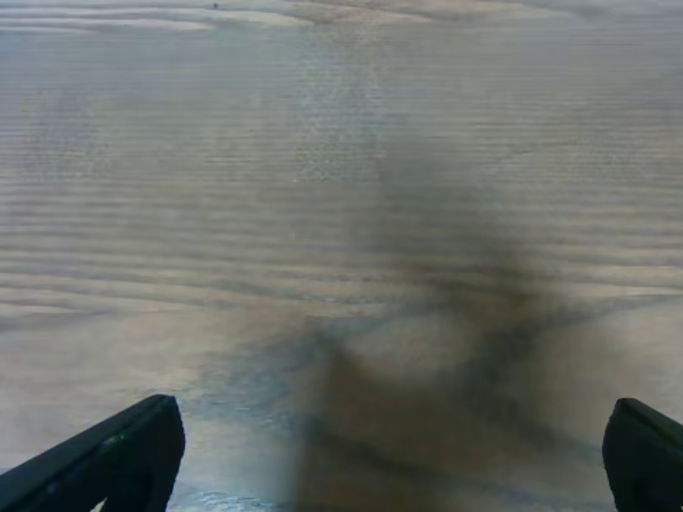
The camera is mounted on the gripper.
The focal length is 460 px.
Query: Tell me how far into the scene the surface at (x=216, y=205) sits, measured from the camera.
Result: 9.0 inches
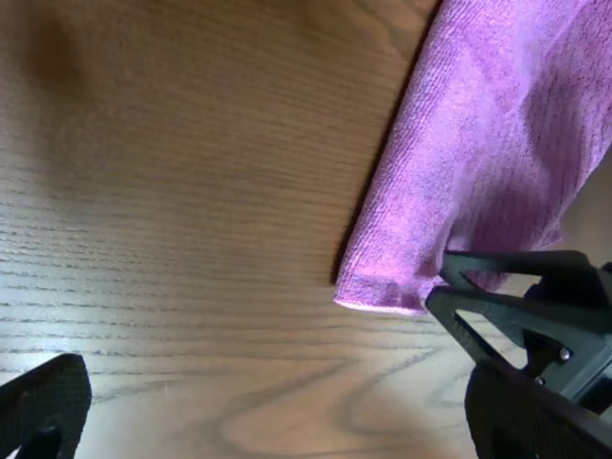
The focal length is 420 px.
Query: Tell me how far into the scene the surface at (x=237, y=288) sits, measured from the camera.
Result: 8.1 inches
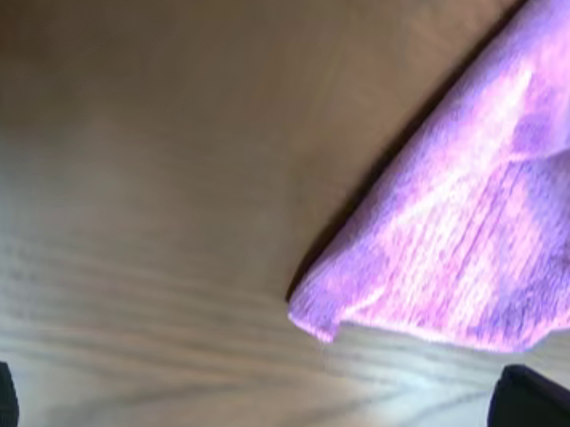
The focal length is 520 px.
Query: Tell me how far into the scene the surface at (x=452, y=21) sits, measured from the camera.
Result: 8.7 inches
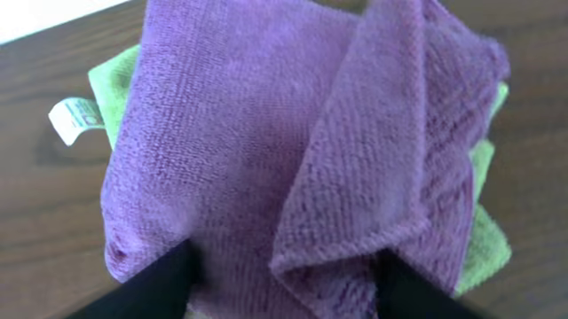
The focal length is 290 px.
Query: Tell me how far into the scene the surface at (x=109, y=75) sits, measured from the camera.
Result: 6.1 inches
